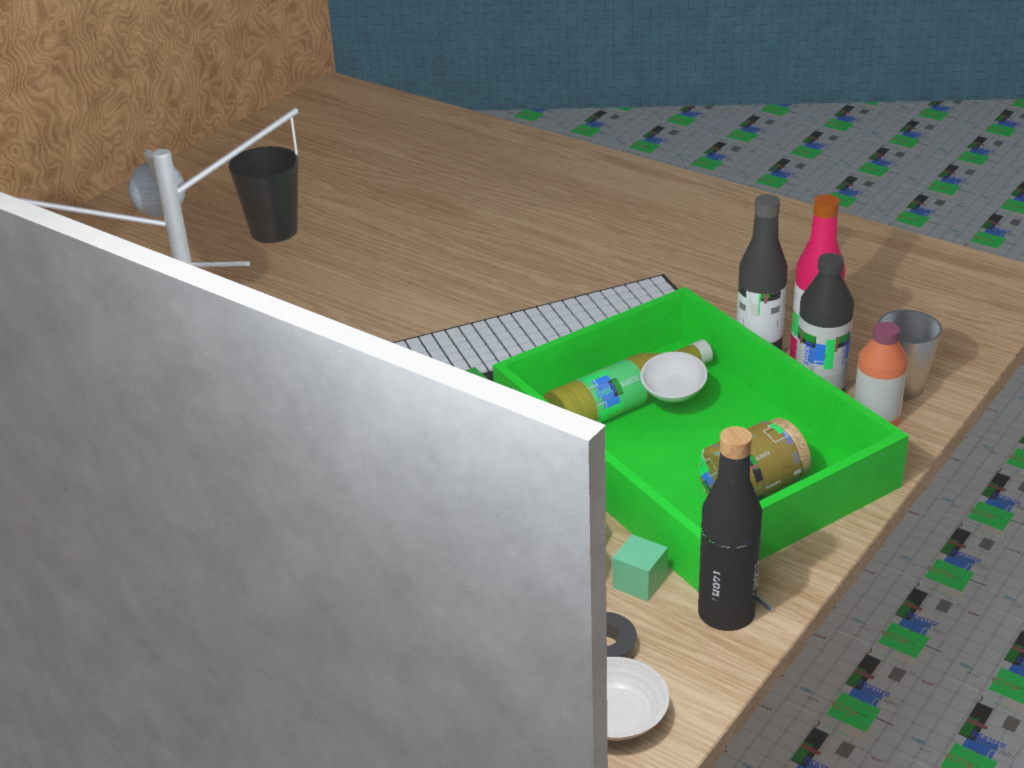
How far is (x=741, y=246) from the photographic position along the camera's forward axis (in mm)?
2198

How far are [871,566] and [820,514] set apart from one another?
976 millimetres

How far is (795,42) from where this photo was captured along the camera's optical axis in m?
4.003

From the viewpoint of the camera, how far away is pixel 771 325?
190.3 cm

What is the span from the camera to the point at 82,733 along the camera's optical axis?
1.783 m

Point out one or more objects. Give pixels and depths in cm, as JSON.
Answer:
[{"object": "cube", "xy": [639, 567], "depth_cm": 158.1}]

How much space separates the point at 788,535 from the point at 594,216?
0.784 meters

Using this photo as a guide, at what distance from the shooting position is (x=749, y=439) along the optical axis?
1.445 m

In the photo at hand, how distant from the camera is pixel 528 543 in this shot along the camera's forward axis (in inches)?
42.80

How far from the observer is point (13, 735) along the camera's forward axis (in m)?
1.928

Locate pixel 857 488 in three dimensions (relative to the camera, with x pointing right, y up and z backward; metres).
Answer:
(0.387, -0.117, -1.686)

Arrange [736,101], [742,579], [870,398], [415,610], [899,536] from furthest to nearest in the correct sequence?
[736,101]
[899,536]
[870,398]
[742,579]
[415,610]

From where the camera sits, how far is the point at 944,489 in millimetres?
2749

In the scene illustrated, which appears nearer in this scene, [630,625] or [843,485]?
[630,625]

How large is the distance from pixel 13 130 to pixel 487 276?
0.746 m

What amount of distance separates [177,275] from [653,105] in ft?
10.106

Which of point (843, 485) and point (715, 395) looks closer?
point (843, 485)

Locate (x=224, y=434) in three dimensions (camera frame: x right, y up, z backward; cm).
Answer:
(-24.1, -4.2, -126.1)
